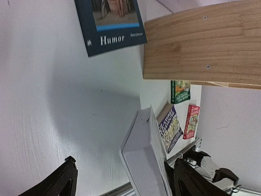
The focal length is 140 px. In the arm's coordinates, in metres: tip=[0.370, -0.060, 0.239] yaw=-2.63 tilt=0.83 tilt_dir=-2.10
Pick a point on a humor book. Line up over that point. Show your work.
Humor book: at (112, 24)
Spot straight below the gripper: (51, 116)
Offset right in the picture ≈ 0.124 m
Offset up in the picture ≈ 0.208 m
Picture right, in the arm's axes = (cos(yaw), sin(yaw)) = (cos(-2.63), sin(-2.63)) = (-0.872, -0.490)
Picture up, in the arm's axes = (-sin(yaw), cos(yaw)) = (0.490, -0.872)
Move = offset right · picture right + offset up · picture up = 0.124 · (-0.872, -0.490) + 0.208 · (0.490, -0.872) = (-0.006, -0.242) m
New position = tip + move = (0.370, -0.060) + (-0.006, -0.242) = (0.364, -0.302) m
Distance to move = √((-0.006)² + (-0.242)²) = 0.242 m
Lined up to begin with (within 0.02 m)? 0.242 ≥ 0.02, so no
